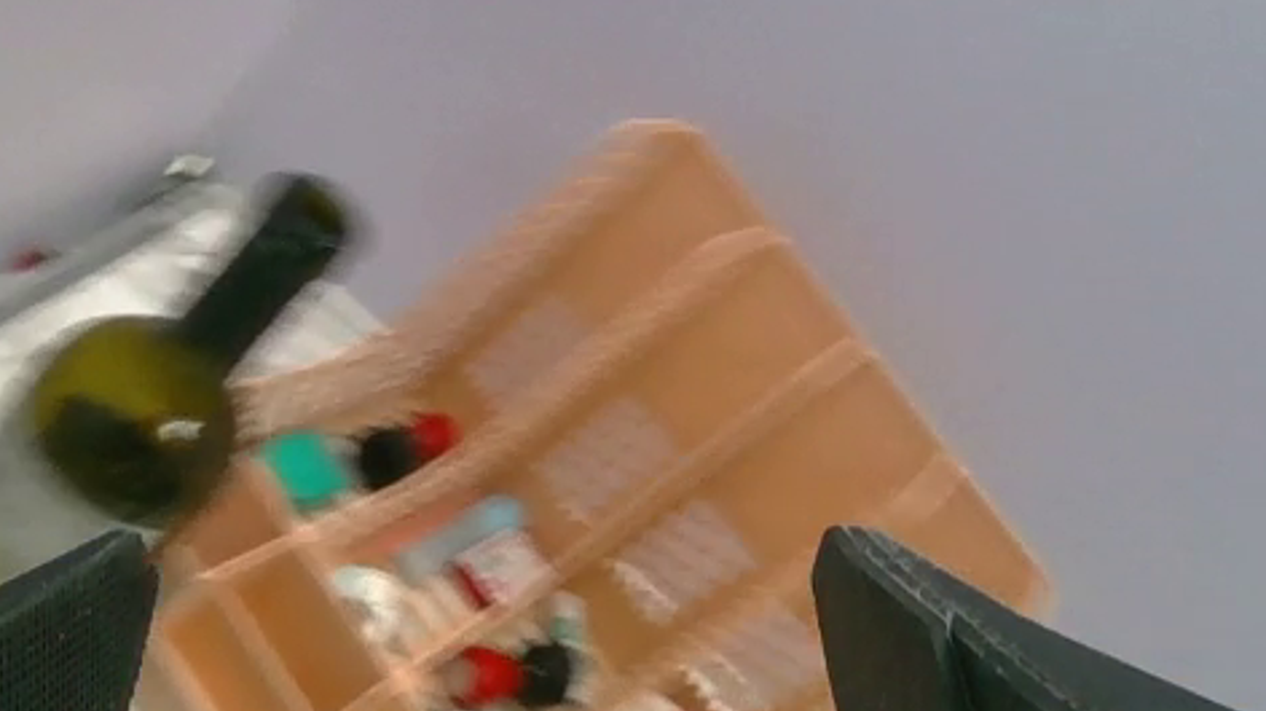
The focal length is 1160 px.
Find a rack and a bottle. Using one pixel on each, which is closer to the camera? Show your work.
Rack: at (658, 379), depth ≈ 70.8 cm
Bottle: at (105, 446), depth ≈ 35.3 cm
Depths: 35.3 < 70.8
Closer to the camera: bottle
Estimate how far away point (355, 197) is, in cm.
80.0
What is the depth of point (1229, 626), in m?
0.763
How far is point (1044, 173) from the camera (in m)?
0.669
